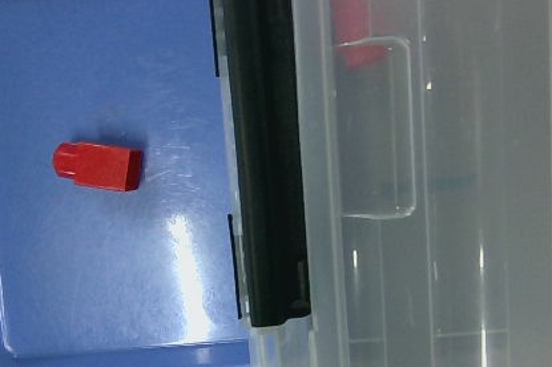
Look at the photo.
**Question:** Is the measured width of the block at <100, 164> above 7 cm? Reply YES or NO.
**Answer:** NO

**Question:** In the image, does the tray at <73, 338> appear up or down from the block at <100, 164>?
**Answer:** down

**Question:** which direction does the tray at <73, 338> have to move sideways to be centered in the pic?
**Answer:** right

